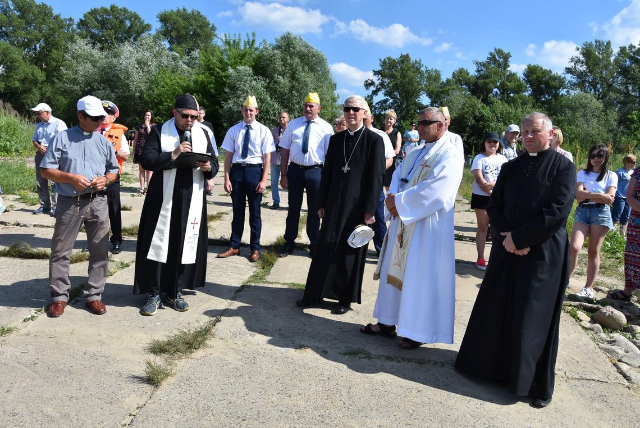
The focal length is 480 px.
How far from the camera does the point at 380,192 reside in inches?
192

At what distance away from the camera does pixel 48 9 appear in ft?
190

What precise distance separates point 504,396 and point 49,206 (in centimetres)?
832

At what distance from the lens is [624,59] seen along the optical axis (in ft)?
188

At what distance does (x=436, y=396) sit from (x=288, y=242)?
3.78 m

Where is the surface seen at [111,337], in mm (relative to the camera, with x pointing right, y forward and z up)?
(-1689, 3854, -1003)

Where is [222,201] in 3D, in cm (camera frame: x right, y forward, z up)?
(-222, 1080, 27)

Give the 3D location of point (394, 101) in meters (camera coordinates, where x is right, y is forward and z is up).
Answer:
(10.26, 65.12, 15.33)

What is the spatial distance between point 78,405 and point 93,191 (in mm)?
2089

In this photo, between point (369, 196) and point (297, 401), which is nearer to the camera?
point (297, 401)

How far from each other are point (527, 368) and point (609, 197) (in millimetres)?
3246

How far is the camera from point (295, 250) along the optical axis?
708cm

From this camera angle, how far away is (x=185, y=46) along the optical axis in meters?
69.8

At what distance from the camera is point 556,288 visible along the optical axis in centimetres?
330

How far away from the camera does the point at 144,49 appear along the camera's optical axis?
128ft

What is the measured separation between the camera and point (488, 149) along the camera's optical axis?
671cm

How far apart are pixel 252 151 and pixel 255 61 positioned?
31.2m

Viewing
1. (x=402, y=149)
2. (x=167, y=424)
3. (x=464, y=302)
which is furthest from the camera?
(x=402, y=149)

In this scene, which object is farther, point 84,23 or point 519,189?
point 84,23

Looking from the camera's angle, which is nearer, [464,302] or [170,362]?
[170,362]

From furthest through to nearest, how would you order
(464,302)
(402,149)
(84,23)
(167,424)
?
(84,23) → (402,149) → (464,302) → (167,424)

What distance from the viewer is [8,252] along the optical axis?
596 centimetres

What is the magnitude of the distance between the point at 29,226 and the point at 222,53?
3097 cm
